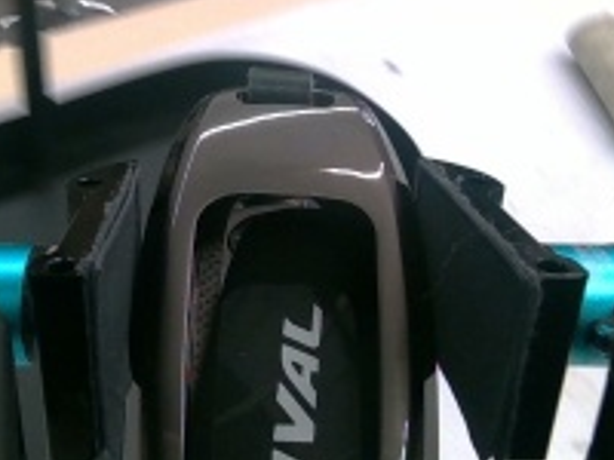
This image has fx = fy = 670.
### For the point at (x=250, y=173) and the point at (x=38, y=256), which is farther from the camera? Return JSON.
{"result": "point at (x=250, y=173)"}

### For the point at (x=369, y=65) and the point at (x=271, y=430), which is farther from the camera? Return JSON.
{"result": "point at (x=369, y=65)"}

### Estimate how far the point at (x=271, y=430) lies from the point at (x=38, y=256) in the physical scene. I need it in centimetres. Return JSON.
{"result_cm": 3.7}

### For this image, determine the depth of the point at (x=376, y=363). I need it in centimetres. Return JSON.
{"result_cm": 9.2}

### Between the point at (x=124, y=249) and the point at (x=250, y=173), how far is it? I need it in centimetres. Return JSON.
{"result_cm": 2.2}

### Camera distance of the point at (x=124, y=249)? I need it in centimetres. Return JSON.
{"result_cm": 9.1}

